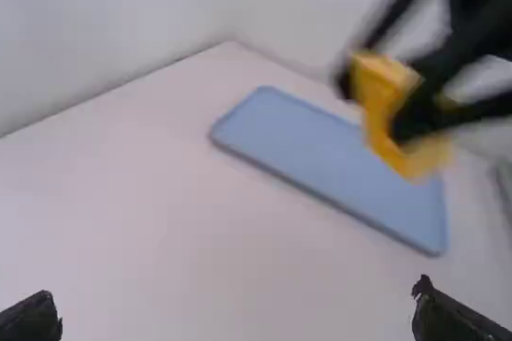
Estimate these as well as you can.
the yellow LEGO block horizontal offset from tool tip = Right: 0.054 metres.
the yellow LEGO block offset above or below gripper aim (wrist camera) = Up: 0.046 metres.
end effector to the yellow LEGO block axial = 0.066 metres.
